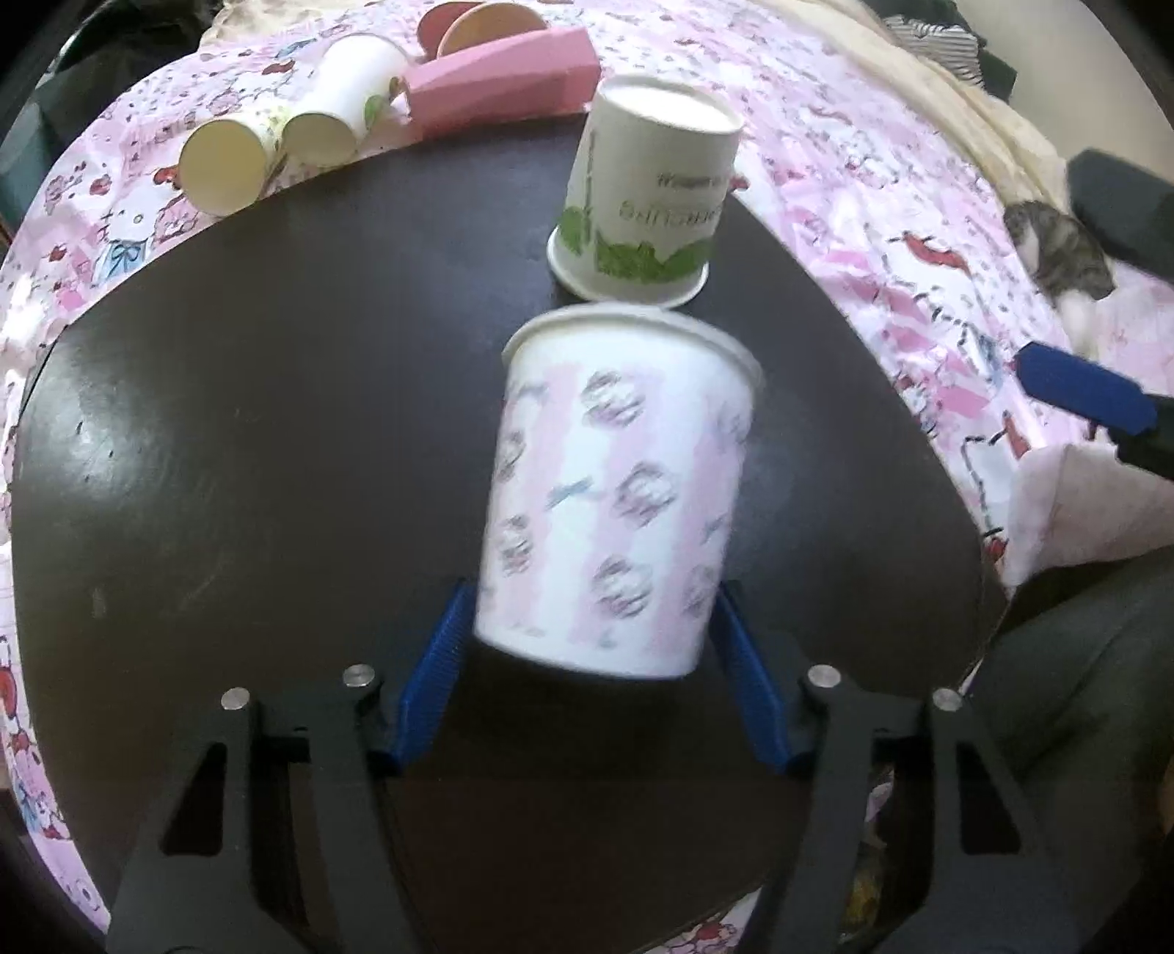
the white cup at 629,405 distance from lens: 8.2 cm
the pink box distance to camera: 19.8 cm
grip width for the white cup at 629,405: 5.1 cm
